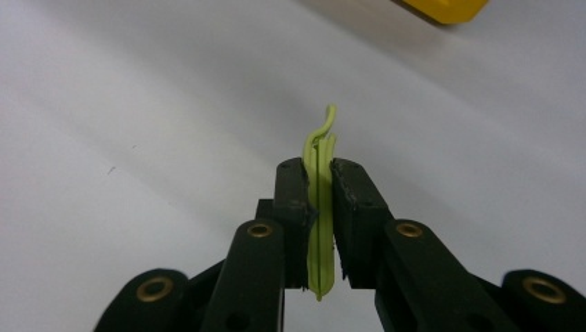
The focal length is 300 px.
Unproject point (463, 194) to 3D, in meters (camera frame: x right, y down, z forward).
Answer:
(0.105, 0.018, 0.183)

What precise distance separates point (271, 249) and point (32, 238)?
0.189 metres

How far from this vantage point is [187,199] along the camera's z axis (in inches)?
7.11

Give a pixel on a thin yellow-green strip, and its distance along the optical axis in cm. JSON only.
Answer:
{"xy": [319, 208], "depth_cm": 8.8}

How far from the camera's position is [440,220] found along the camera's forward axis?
180 millimetres

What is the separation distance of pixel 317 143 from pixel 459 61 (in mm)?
163

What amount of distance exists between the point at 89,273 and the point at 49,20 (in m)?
0.168

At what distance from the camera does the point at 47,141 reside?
186 millimetres

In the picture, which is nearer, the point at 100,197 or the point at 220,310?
the point at 220,310

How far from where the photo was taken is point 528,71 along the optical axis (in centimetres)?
19.8

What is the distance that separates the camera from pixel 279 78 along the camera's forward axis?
19.5 centimetres

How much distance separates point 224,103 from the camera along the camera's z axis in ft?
0.628

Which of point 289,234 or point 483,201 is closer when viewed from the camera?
point 289,234

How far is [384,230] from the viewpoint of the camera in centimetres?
6.7

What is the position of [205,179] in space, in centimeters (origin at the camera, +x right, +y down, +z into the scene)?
(-5.3, 0.8, 18.3)

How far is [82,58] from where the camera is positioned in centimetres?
19.5

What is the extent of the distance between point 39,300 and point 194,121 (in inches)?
5.29

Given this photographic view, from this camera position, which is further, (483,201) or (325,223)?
(483,201)
